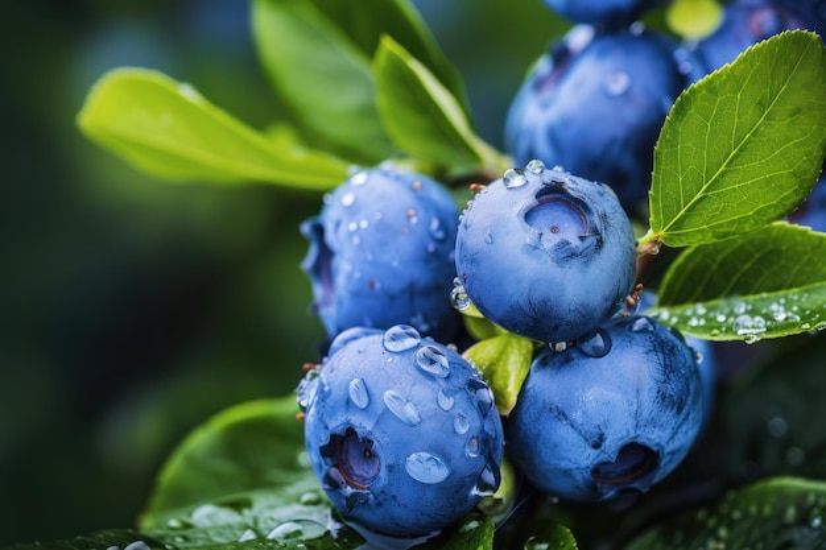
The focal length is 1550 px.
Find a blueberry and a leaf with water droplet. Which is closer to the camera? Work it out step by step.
Blueberry: pixel (401, 431), depth ≈ 10.5 cm
Leaf with water droplet: pixel (194, 135), depth ≈ 13.8 cm
Comparison: 10.5 < 13.8
Closer: blueberry
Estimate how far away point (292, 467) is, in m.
0.134
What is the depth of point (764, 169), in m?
0.106
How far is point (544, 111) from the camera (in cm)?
12.6
